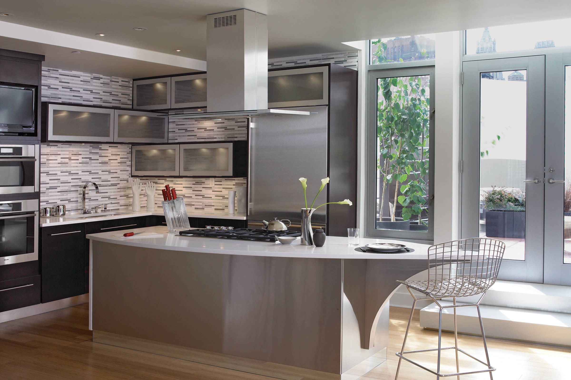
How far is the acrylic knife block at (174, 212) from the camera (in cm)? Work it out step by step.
Edges: (172, 199), (179, 231)
Real size ≈ 26.7 cm
Apparent size = sqrt((179 - 172)^2 + (231 - 199)^2) = 33 px
Focal length ≈ 490 px
Depth = focal length * real size / apparent size = 490 * 26.7 / 33 = 396.5 cm
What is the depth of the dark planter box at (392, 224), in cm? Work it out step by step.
Edges: (376, 222), (409, 224)
Real size ≈ 36.9 cm
Apparent size = sqrt((409 - 376)^2 + (224 - 222)^2) = 33 px
Depth = focal length * real size / apparent size = 490 * 36.9 / 33 = 547.9 cm
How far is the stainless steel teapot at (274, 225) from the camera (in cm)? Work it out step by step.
Edges: (261, 221), (290, 221)
Real size ≈ 21.5 cm
Apparent size = 290 - 261 = 29 px
Depth = focal length * real size / apparent size = 490 * 21.5 / 29 = 363.3 cm
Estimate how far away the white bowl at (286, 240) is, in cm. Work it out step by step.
Edges: (276, 238), (298, 238)
Real size ≈ 14.8 cm
Apparent size = 298 - 276 = 22 px
Depth = focal length * real size / apparent size = 490 * 14.8 / 22 = 329.6 cm
